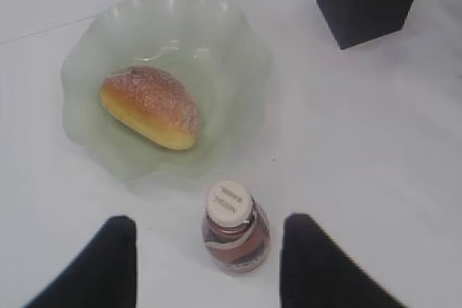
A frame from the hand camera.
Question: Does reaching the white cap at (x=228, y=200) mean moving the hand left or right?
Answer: Right.

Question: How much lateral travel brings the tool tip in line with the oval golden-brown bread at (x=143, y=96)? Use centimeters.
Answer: 5.8 cm to the left.

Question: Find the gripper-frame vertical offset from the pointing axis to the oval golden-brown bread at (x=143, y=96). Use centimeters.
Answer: 11.0 cm down.

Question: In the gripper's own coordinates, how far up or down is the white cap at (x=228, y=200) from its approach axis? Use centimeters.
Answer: 12.4 cm down.

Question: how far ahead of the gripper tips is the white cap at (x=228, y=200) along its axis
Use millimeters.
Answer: ~235 mm.

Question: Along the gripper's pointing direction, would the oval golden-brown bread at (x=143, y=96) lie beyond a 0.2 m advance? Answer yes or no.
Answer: Yes.

